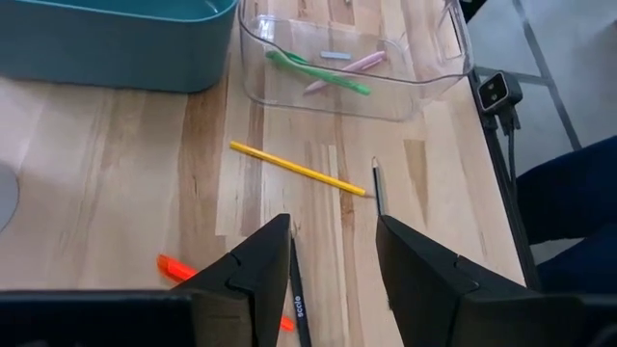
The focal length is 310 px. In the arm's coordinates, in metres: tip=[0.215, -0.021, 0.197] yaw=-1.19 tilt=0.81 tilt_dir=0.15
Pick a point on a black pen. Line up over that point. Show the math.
Black pen: pixel (296, 282)
Where the gripper would land: (270, 288)
Error right in the picture ≈ 0.024 m
Error up in the picture ≈ 0.004 m
Picture right, in the arm's axes = (cos(yaw), sin(yaw)) = (cos(-1.19), sin(-1.19)) = (0.372, -0.928)
Picture up, in the arm's axes = (-sin(yaw), cos(yaw)) = (0.928, 0.372)
Move = error right · picture right + error up · picture up = 0.024 · (0.372, -0.928) + 0.004 · (0.928, 0.372) = (0.013, -0.021) m
Goal = tip + move = (0.215, -0.021) + (0.013, -0.021) = (0.228, -0.042) m
Length of the move = √(0.013² + (-0.021)²) = 0.025 m
Lined up already (within 0.02 m)? 0.025 ≥ 0.02, so no
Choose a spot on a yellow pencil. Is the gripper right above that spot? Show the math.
Yellow pencil: pixel (236, 146)
Where the gripper would land: (270, 288)
Error right in the picture ≈ -0.045 m
Error up in the picture ≈ 0.146 m
Picture right, in the arm's axes = (cos(yaw), sin(yaw)) = (cos(-1.19), sin(-1.19)) = (0.372, -0.928)
Picture up, in the arm's axes = (-sin(yaw), cos(yaw)) = (0.928, 0.372)
Move = error right · picture right + error up · picture up = -0.045 · (0.372, -0.928) + 0.146 · (0.928, 0.372) = (0.119, 0.096) m
Goal = tip + move = (0.215, -0.021) + (0.119, 0.096) = (0.334, 0.075) m
Length of the move = √(0.119² + 0.096²) = 0.153 m
Lined up (within 0.02 m)? 0.153 ≥ 0.02, so no
